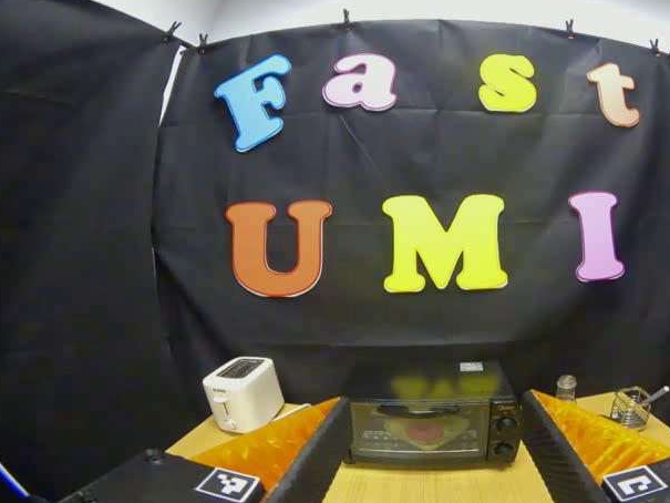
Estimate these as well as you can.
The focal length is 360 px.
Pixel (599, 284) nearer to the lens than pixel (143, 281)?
yes

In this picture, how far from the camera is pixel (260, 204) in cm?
101.5 cm

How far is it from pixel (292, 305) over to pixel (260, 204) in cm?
33.5 cm

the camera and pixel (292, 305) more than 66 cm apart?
yes

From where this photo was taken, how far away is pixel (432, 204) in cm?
93.5 cm

